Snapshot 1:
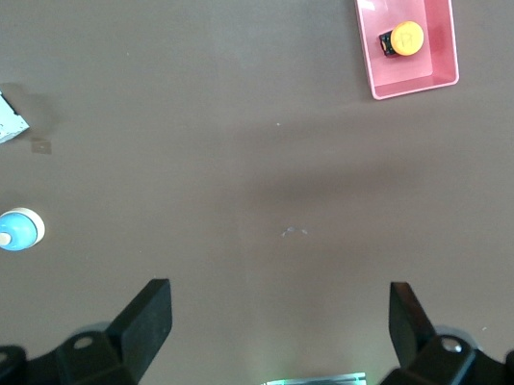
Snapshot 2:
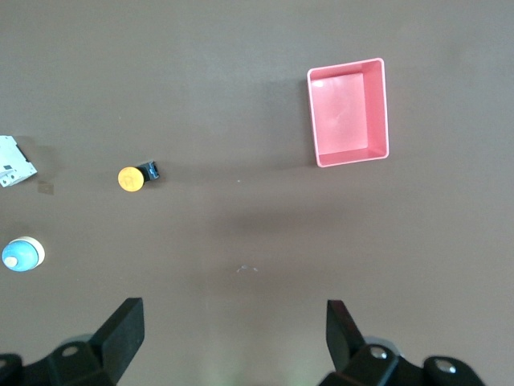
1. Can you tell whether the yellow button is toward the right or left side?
Left
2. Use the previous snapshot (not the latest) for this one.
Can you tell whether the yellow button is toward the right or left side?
Right
